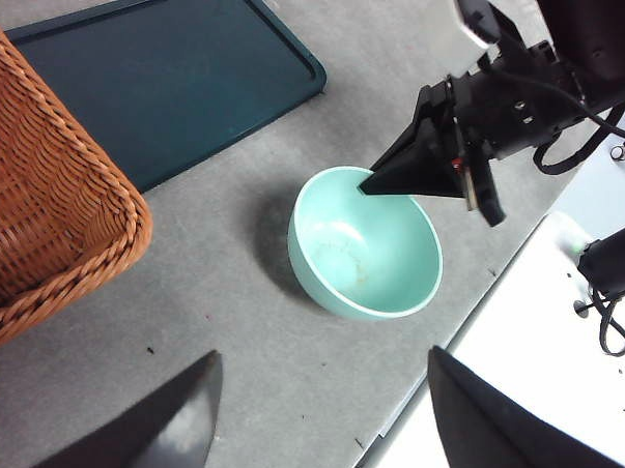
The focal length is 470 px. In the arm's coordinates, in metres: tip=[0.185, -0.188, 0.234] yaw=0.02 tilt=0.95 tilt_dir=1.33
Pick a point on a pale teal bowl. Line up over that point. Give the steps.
Pale teal bowl: at (364, 251)
Where the gripper would land: (215, 463)
Gap right in the image ≈ 0.102 m
Gap up in the image ≈ 0.166 m
Image right, in the arm's axes = (cos(yaw), sin(yaw)) = (cos(0.02), sin(0.02)) = (1.000, 0.020)
Image up, in the arm's axes = (-sin(yaw), cos(yaw)) = (-0.020, 1.000)
Move = gap right × image right + gap up × image up = 0.102 × (1.000, 0.020) + 0.166 × (-0.020, 1.000) = (0.099, 0.168) m
Target = tip + move = (0.185, -0.188) + (0.099, 0.168) = (0.284, -0.020) m
Length of the move = √(0.099² + 0.168²) = 0.195 m
Lined up to begin with (within 0.02 m)? 0.195 ≥ 0.02, so no
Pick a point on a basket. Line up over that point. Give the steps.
Basket: at (68, 223)
Where the gripper would land: (215, 463)
Gap right in the image ≈ -0.115 m
Gap up in the image ≈ 0.136 m
Image right, in the arm's axes = (cos(yaw), sin(yaw)) = (cos(0.02), sin(0.02)) = (1.000, 0.020)
Image up, in the arm's axes = (-sin(yaw), cos(yaw)) = (-0.020, 1.000)
Move = gap right × image right + gap up × image up = -0.115 × (1.000, 0.020) + 0.136 × (-0.020, 1.000) = (-0.118, 0.134) m
Target = tip + move = (0.185, -0.188) + (-0.118, 0.134) = (0.067, -0.054) m
Length of the move = √((-0.118)² + 0.134²) = 0.179 m
Lined up to begin with (within 0.02 m)? 0.179 ≥ 0.02, so no
